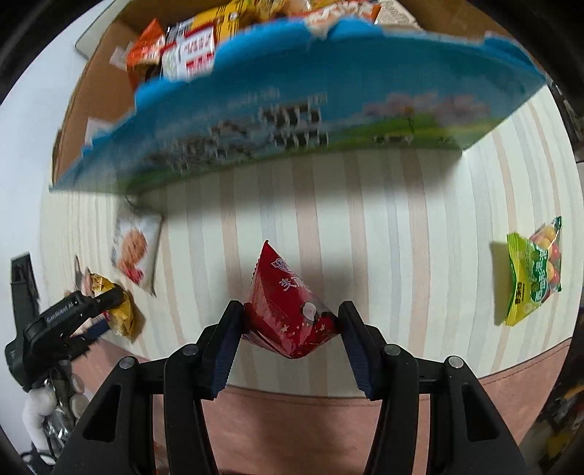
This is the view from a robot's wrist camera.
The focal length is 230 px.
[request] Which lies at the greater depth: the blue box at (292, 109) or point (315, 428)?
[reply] Point (315, 428) is deeper.
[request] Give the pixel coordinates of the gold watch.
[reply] I can't answer that: there isn't a gold watch in the photo.
